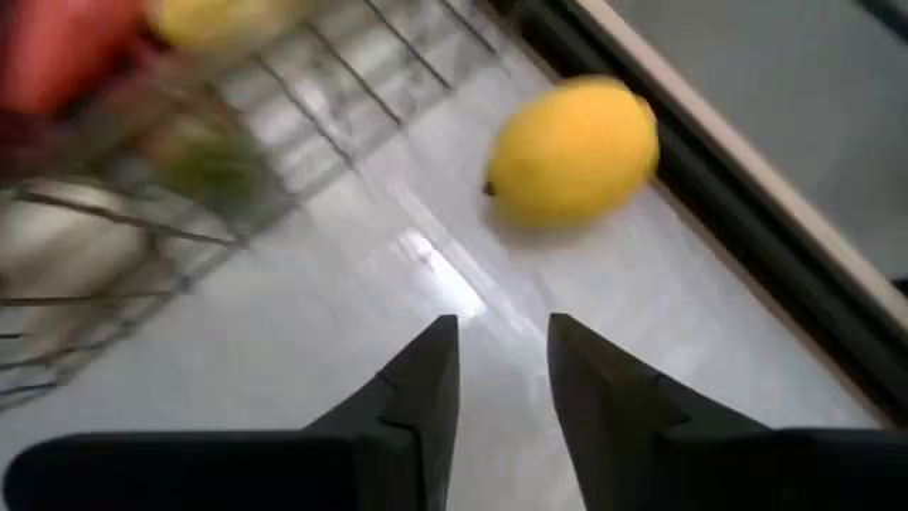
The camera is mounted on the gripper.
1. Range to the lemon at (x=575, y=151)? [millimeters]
Roughly 177 millimeters.
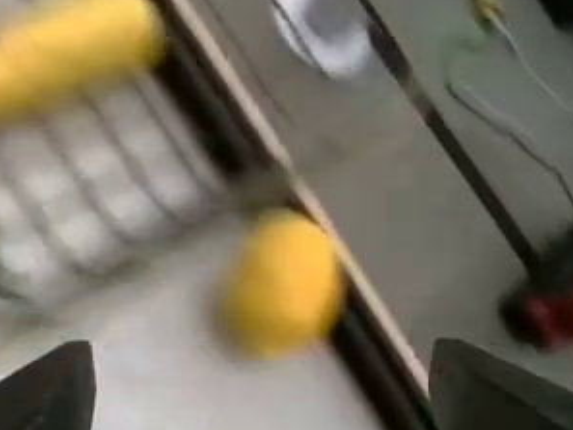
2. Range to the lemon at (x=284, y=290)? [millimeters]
Roughly 291 millimeters.
